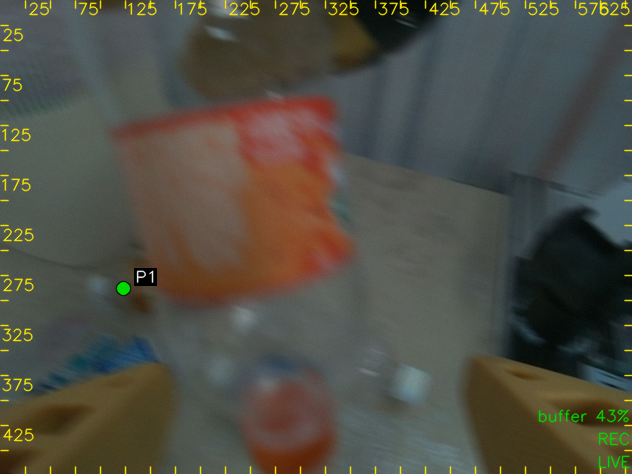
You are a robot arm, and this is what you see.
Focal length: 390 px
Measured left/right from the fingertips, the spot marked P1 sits 192 mm to the left.
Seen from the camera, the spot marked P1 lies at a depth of 386 mm.
